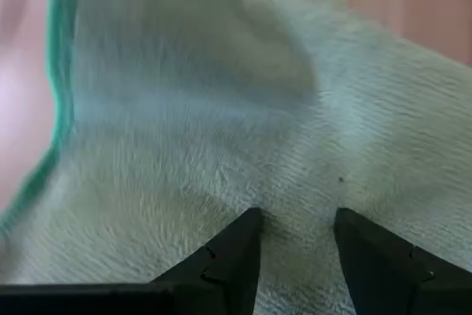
Does the end effector need a leftward or rightward shift to align with the green hem? Left.
What distance is the green hem from the camera at? 12.0 cm.
